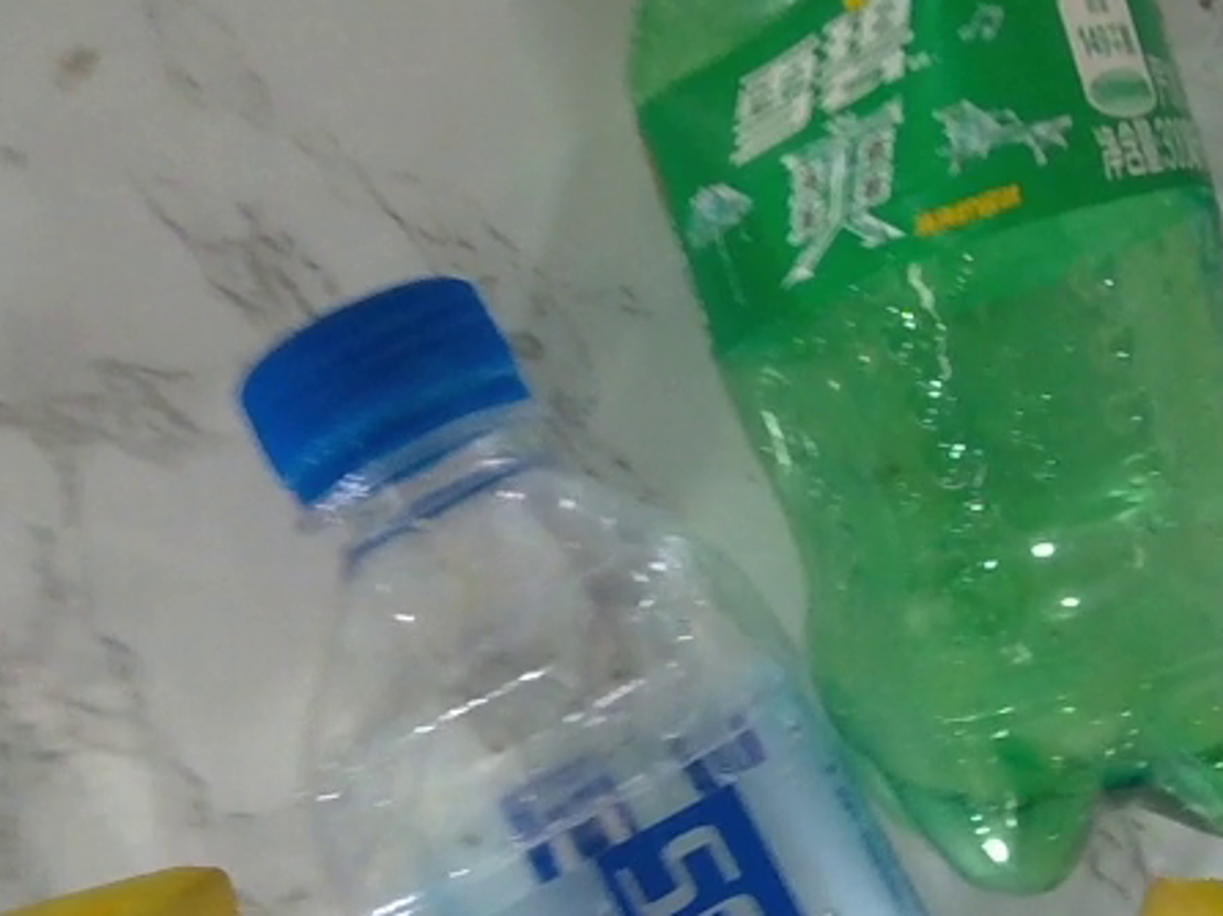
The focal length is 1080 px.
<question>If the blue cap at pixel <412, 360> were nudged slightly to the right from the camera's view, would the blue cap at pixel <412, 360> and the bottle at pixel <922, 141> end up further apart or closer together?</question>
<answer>closer together</answer>
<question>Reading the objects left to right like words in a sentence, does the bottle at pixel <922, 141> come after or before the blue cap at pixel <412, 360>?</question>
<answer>after</answer>
